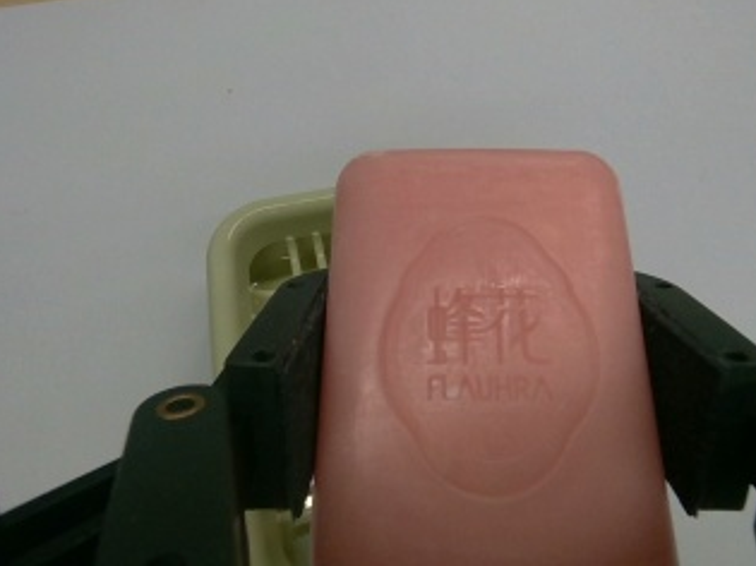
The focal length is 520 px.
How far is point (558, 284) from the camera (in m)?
0.074
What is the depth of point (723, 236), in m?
0.207
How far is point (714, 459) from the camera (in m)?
0.067
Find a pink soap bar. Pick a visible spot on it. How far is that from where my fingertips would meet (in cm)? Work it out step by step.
Where the fingertips would meet: at (462, 313), depth ≈ 11.4 cm
Pink soap bar: at (490, 464), depth ≈ 6.6 cm
Forward = object depth - fingertip depth = 6.6 - 11.4 = -4.8 cm
Right of the fingertips ≈ 0.0 cm
Down from the fingertips ≈ 1.6 cm
Total distance = √(forward² + right² + down²) = √((-4.8)² + 0.0² + 1.6²) = 5.1 cm
